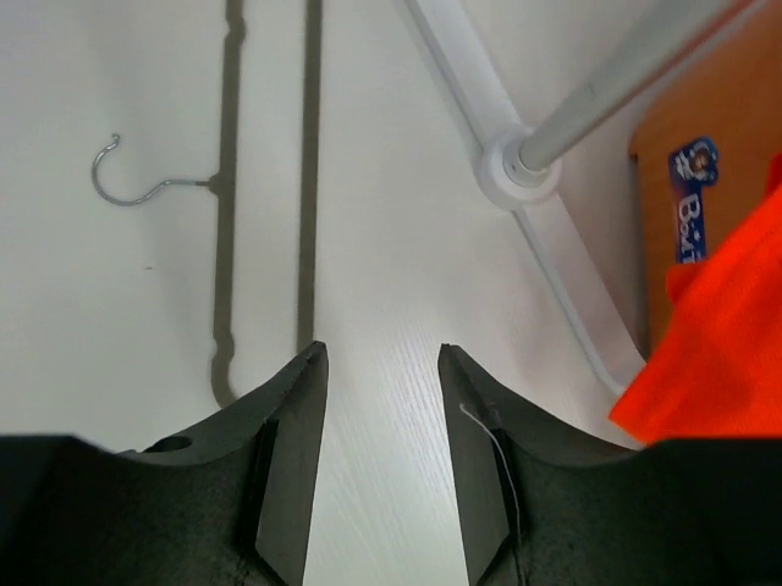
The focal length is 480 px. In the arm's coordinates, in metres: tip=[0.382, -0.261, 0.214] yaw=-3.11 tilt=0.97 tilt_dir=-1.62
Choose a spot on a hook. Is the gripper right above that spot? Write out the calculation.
Hook: pixel (161, 186)
Where the gripper would land: (355, 350)
Error right in the image ≈ -0.143 m
Error up in the image ≈ 0.118 m
Image right, in the arm's axes = (cos(yaw), sin(yaw)) = (cos(-3.11), sin(-3.11)) = (-1.000, -0.032)
Image up, in the arm's axes = (-sin(yaw), cos(yaw)) = (0.032, -1.000)
Move = error right * image right + error up * image up = -0.143 * (-1.000, -0.032) + 0.118 * (0.032, -1.000) = (0.147, -0.113) m
New position = tip + move = (0.382, -0.261) + (0.147, -0.113) = (0.529, -0.374) m
Length of the move = sqrt(0.147^2 + (-0.113)^2) = 0.185 m
Lined up (within 0.02 m)? 0.185 >= 0.02, so no
